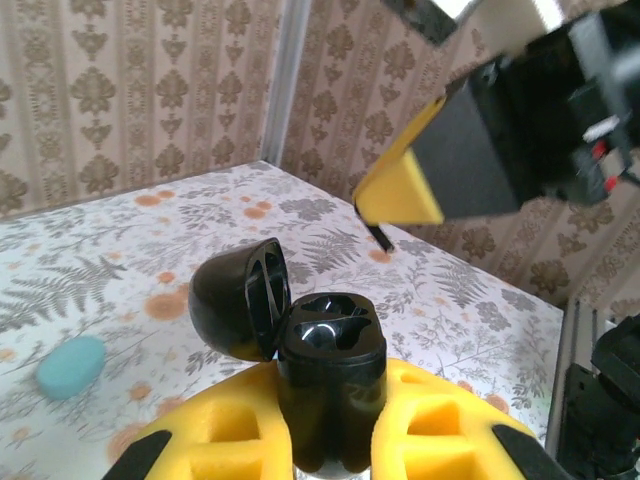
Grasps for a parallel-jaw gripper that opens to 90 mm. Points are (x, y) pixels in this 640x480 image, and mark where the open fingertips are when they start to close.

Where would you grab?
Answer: [[19, 404], [109, 341]]

